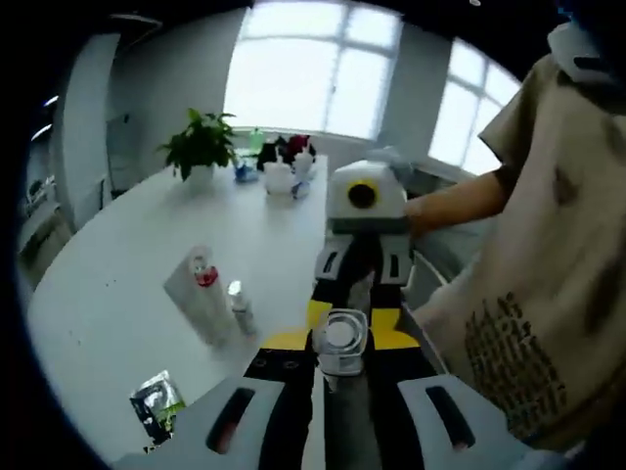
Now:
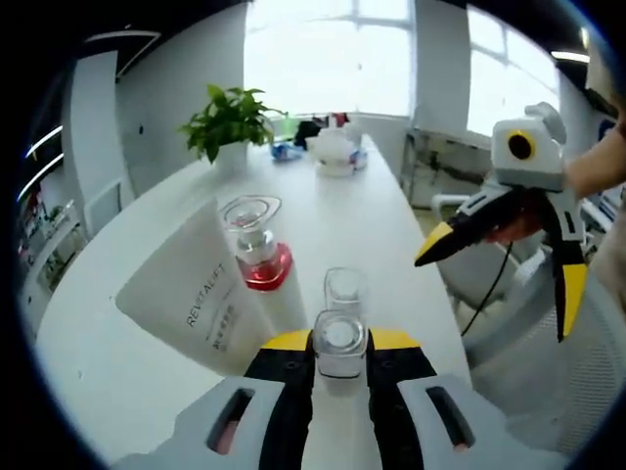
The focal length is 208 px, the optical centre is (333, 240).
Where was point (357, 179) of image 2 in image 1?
[296, 207]
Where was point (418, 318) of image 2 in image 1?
[297, 316]
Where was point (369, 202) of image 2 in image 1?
[295, 230]
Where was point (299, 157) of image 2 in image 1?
[256, 179]
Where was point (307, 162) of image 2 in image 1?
[261, 185]
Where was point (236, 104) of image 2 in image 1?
[209, 129]
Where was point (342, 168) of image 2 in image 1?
[285, 197]
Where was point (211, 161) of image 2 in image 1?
[184, 178]
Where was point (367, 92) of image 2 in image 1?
[336, 114]
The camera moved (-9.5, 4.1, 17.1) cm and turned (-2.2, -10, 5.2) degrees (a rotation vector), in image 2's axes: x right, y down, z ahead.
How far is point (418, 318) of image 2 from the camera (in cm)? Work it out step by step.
Match in image 1: (297, 316)
Lens distortion: too large to triangulate
Depth ≈ 23.2 cm
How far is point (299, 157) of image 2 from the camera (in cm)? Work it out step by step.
Match in image 1: (256, 179)
Lens distortion: too large to triangulate
Depth ≈ 85.2 cm
